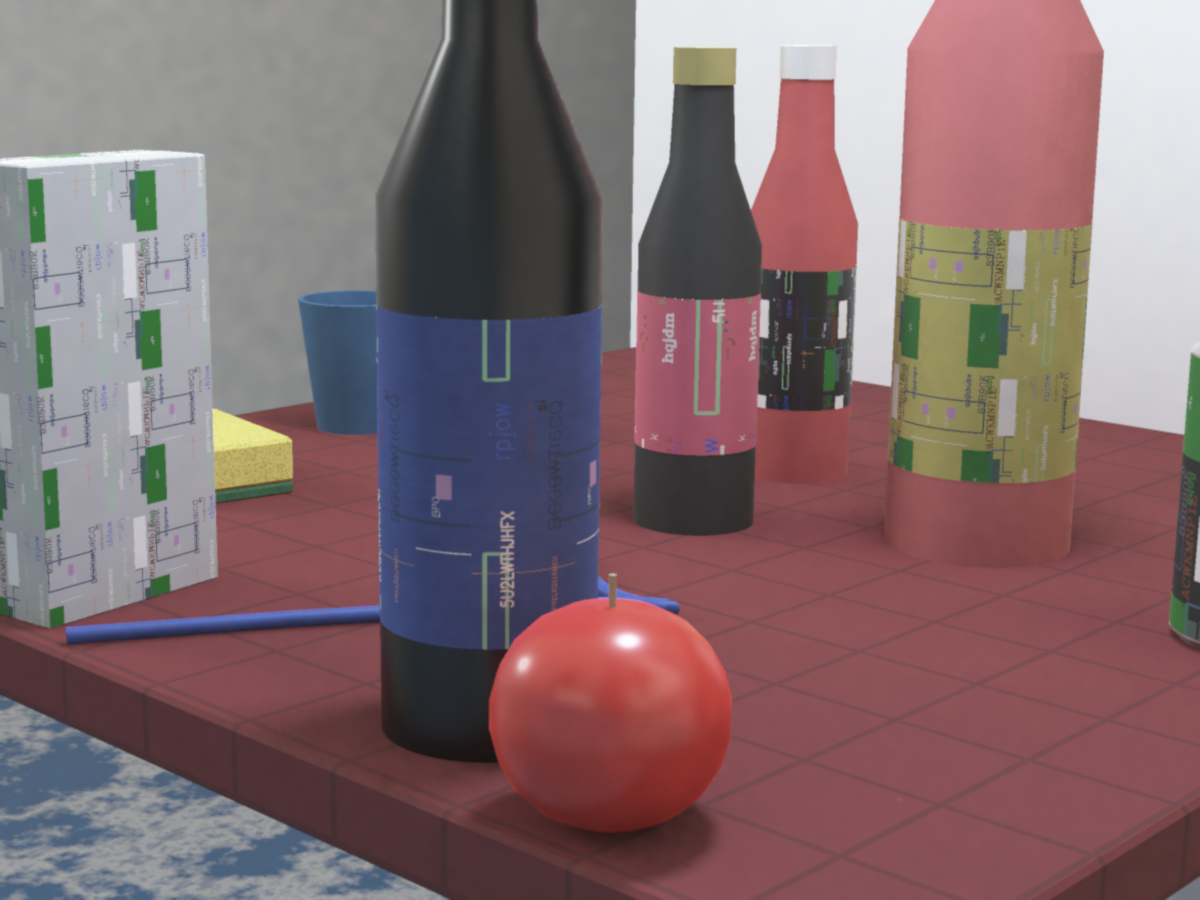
Check whether the distance from the camera to the box located at x=104, y=383 exceeds 2000 millimetres.
A) Yes B) No
Answer:
B
depth from camera for the cup located at x=342, y=359
A) 1137 millimetres B) 401 millimetres C) 238 millimetres D) 675 millimetres
Answer:
A
distance pixel x=536, y=678 and pixel x=1146, y=366
A) 1477 millimetres B) 727 millimetres
Answer:
B
Find the distance between pixel x=220, y=272 and the camera.
A) 1967 millimetres B) 3984 millimetres
Answer:
B
which one closer to camera, pixel x=291, y=832 or the bottle located at x=698, y=318?
A) pixel x=291, y=832 B) the bottle located at x=698, y=318
Answer:
B
Could you work out the distance between pixel x=220, y=272 and the box located at x=104, y=383?
A) 1852 millimetres B) 3264 millimetres
Answer:
B
